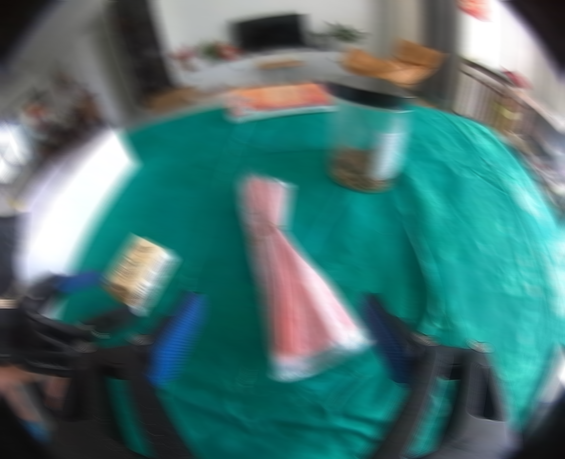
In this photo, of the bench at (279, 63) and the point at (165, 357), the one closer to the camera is the point at (165, 357).
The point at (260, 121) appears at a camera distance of 366 millimeters.
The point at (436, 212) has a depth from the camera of 196 millimeters.
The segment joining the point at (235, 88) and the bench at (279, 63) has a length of 633 millimeters.
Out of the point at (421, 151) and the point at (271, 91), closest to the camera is the point at (421, 151).
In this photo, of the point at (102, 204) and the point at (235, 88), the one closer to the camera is the point at (102, 204).
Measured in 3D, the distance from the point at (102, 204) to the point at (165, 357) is 360 millimeters.
